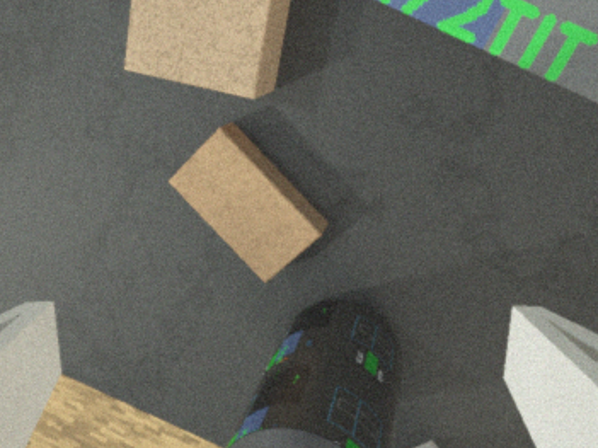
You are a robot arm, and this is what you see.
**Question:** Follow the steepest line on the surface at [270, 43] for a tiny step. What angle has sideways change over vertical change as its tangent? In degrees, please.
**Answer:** Approx. 1 degree

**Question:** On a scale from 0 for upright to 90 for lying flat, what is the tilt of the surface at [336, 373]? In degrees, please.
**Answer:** Approx. 0 degrees

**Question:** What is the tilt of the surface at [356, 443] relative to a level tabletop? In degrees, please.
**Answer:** Approx. 90 degrees

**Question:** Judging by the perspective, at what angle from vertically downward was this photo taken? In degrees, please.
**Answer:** Approx. 22 degrees

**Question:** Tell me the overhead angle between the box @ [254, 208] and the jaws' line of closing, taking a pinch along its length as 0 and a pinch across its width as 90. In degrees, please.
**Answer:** Approx. 45 degrees

